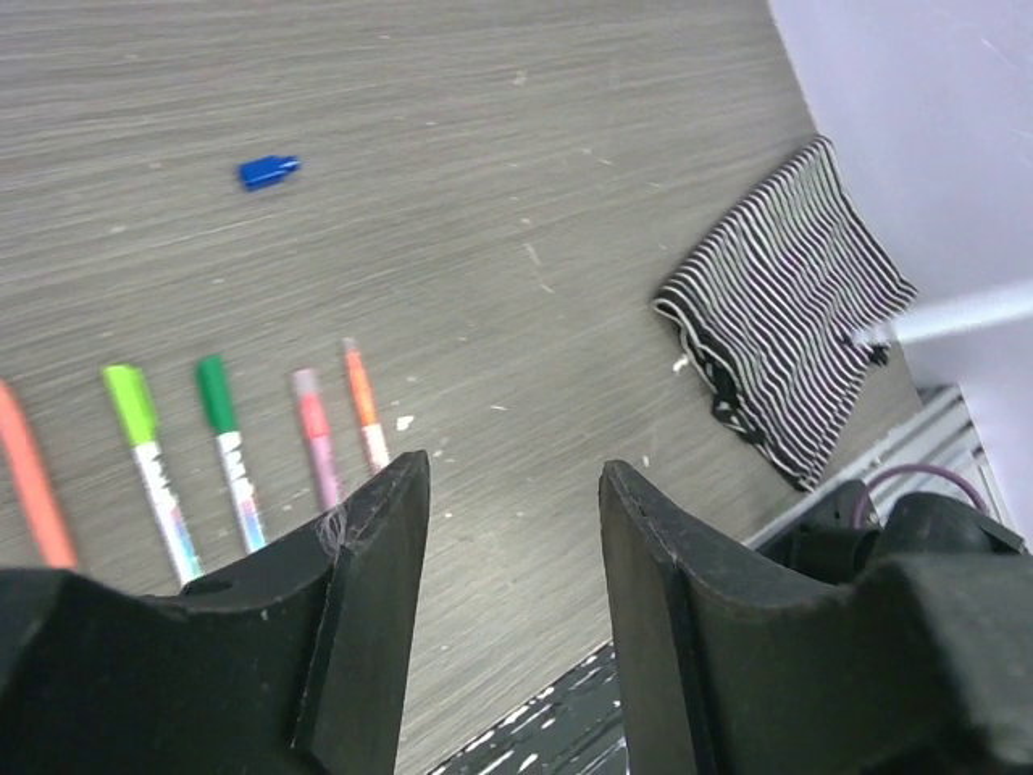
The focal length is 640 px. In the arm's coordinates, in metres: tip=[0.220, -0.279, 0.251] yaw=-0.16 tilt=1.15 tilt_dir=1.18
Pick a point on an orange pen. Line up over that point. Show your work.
Orange pen: at (49, 525)
Going straight down, the gripper lands at: (314, 495)
Error right in the image ≈ -0.120 m
Error up in the image ≈ -0.018 m
Image right, in the arm's axes = (cos(yaw), sin(yaw)) = (cos(-0.16), sin(-0.16)) = (0.987, -0.159)
Image up, in the arm's axes = (-sin(yaw), cos(yaw)) = (0.159, 0.987)
Move = error right × image right + error up × image up = -0.120 × (0.987, -0.159) + (-0.018) × (0.159, 0.987) = (-0.121, 0.001) m
New position = tip + move = (0.220, -0.279) + (-0.121, 0.001) = (0.099, -0.278) m
Distance to move = √((-0.121)² + 0.001²) = 0.121 m
Lined up before moving (within 0.02 m)? 0.121 ≥ 0.02, so no
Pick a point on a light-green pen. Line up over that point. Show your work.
Light-green pen: at (126, 383)
Going straight down, the gripper lands at: (314, 495)
Error right in the image ≈ -0.097 m
Error up in the image ≈ 0.051 m
Image right, in the arm's axes = (cos(yaw), sin(yaw)) = (cos(-0.16), sin(-0.16)) = (0.987, -0.159)
Image up, in the arm's axes = (-sin(yaw), cos(yaw)) = (0.159, 0.987)
Move = error right × image right + error up × image up = -0.097 × (0.987, -0.159) + 0.051 × (0.159, 0.987) = (-0.088, 0.066) m
New position = tip + move = (0.220, -0.279) + (-0.088, 0.066) = (0.132, -0.213) m
Distance to move = √((-0.088)² + 0.066²) = 0.110 m
Lined up before moving (within 0.02 m)? 0.110 ≥ 0.02, so no
